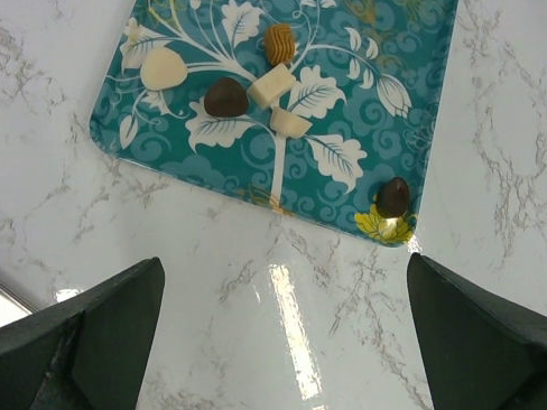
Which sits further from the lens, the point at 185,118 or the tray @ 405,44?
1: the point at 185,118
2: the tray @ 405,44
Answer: 2
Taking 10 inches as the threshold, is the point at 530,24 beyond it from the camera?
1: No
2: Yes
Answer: 2
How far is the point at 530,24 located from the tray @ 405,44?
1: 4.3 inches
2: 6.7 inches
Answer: 2
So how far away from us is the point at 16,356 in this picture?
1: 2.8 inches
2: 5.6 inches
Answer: 1
